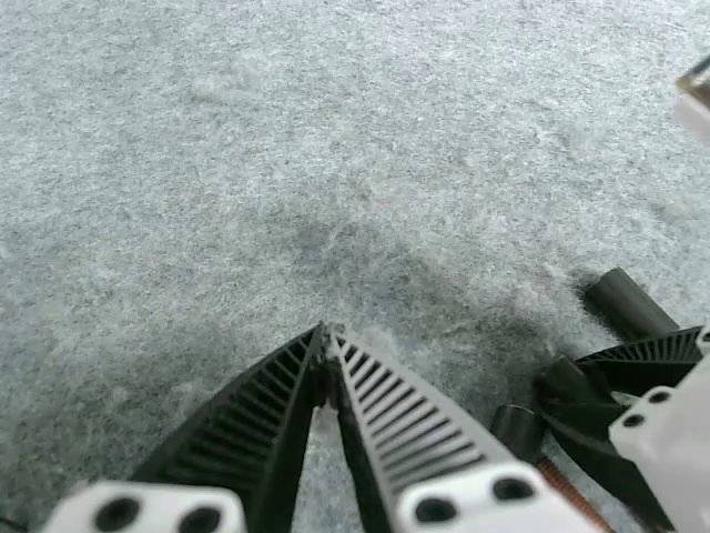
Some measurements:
From where the picture was taken, the sleeve near (627,302) is about 20.0 cm away.
Relative to the camera, pixel (107,133) sits at a depth of 25.0 cm.
The distance from the camera to pixel (49,171) is 23.3 cm.
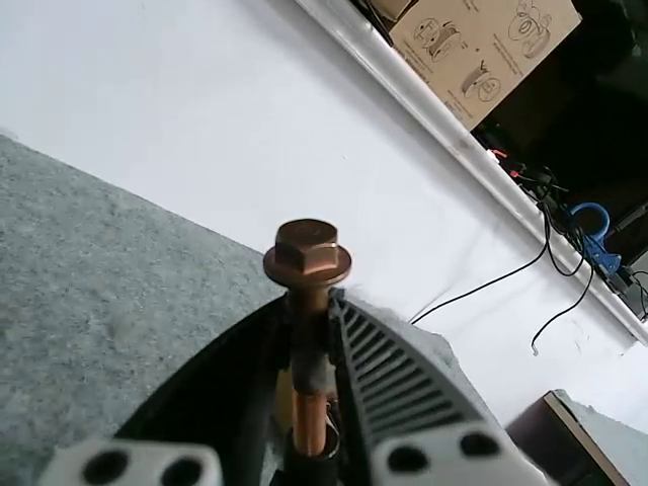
From where the picture was taken, the copper bolt near (309,253) is about 9.9 cm away.
Relative to the camera, pixel (631,163) sits at a depth of 149.4 cm.
The distance from the camera to pixel (447,141) is 57.9 cm.
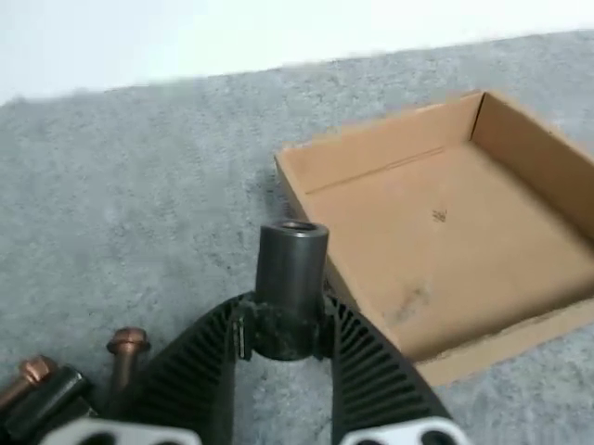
From where the picture was taken, pixel (457,410) is about 18.0 cm away.
Relative to the camera, the cardboard box near (437,232) sits at a depth of 25.0 cm.
The distance from the camera to the dark sleeve near (292,265) is 11.0 cm.
